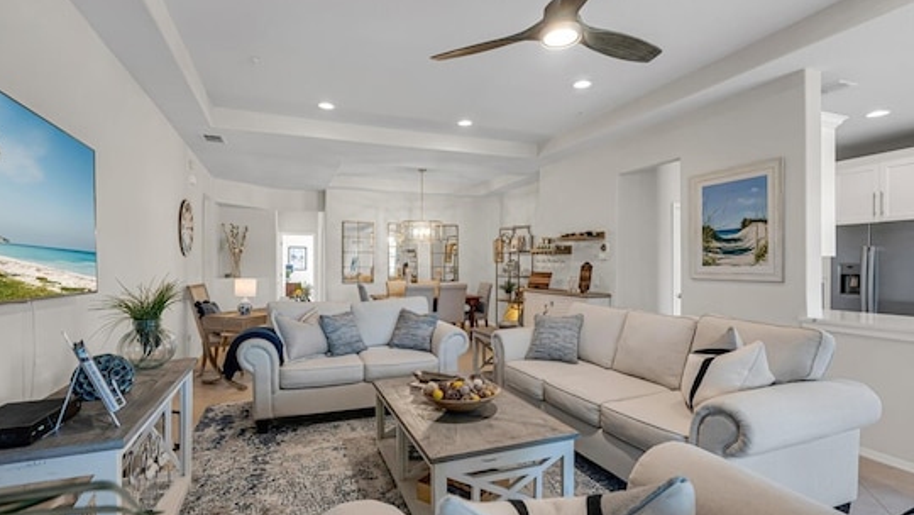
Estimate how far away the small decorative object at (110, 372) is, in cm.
180.8
